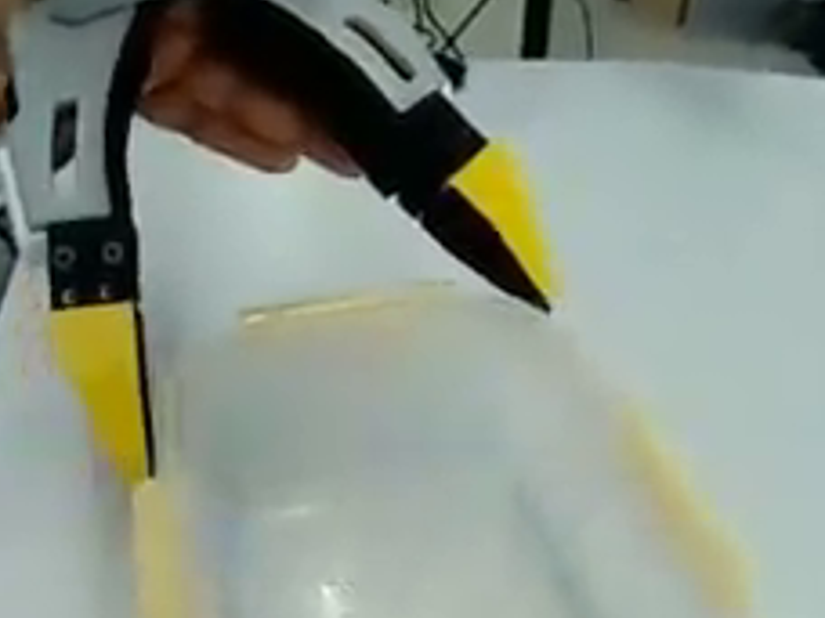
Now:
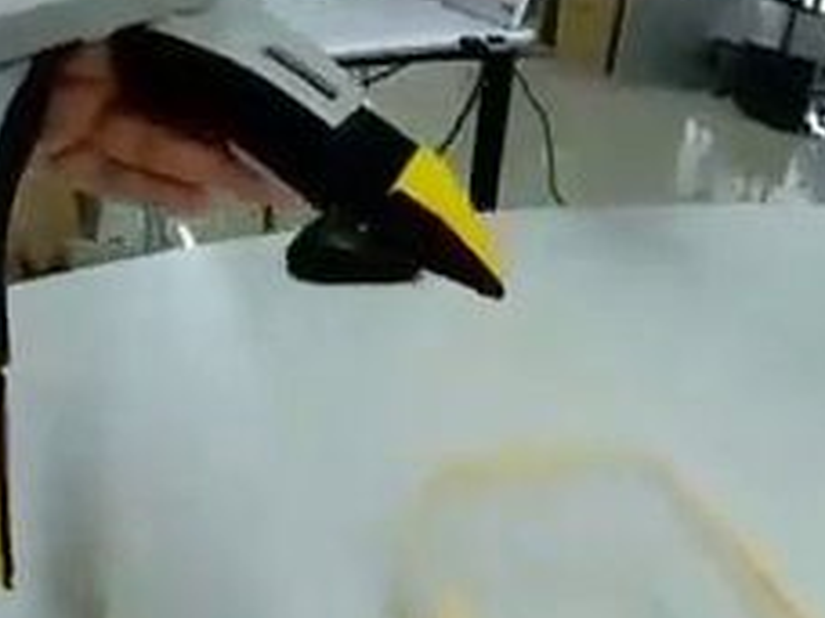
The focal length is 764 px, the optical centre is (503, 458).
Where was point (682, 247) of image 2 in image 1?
[695, 90]
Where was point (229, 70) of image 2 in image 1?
moved
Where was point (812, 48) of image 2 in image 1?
out of view
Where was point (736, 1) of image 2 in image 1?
out of view
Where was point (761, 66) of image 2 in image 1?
out of view
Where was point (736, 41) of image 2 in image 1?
out of view
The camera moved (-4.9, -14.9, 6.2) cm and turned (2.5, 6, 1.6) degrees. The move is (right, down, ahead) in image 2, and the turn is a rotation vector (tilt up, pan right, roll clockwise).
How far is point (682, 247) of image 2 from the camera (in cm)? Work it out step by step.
Same point in image 1: (695, 90)
Lens distortion: too large to triangulate
Depth by eye ≈ 63.1 cm
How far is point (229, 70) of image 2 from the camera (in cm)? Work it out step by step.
Same point in image 1: it moved, so can't triangulate
Depth by eye ≈ 17.9 cm
